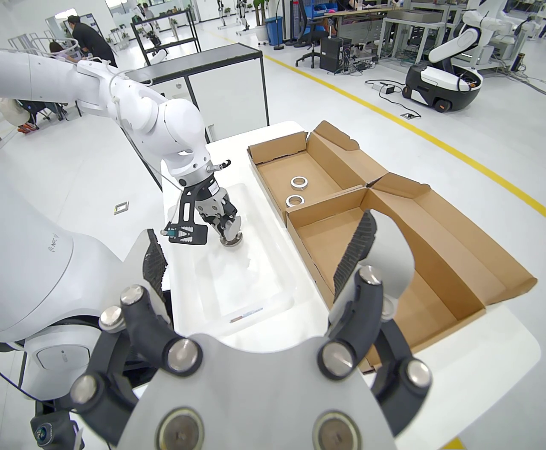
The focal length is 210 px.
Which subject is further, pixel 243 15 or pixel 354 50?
pixel 243 15

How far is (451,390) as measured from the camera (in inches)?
11.17

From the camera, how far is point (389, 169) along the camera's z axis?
1.613 metres

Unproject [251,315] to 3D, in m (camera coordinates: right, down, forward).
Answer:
(-0.024, 0.193, 0.397)

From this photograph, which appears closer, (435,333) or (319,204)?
(435,333)

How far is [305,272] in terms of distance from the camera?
439 millimetres

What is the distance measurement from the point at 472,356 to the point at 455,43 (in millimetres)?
2932

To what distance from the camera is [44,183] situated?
2186 millimetres

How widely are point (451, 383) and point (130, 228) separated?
1780 mm

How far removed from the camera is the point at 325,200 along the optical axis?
486 mm

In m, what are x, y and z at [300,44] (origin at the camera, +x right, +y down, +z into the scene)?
(0.802, -3.661, 4.235)

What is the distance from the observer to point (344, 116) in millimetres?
2220

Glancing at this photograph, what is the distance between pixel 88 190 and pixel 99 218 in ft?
1.726

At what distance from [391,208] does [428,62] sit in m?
2.996

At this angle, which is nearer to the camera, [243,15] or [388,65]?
[388,65]

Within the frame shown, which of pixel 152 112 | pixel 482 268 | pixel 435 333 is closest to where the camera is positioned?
pixel 152 112

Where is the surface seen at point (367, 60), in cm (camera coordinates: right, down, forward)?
(171.7, -254.7, 321.2)

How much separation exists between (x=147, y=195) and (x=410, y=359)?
1.966 meters

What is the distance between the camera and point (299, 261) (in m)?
0.458

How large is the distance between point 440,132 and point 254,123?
1.875 meters

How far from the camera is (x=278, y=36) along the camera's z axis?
14.558 feet

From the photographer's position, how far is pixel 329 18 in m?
3.248

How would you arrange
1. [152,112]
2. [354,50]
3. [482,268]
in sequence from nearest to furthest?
[152,112] < [482,268] < [354,50]
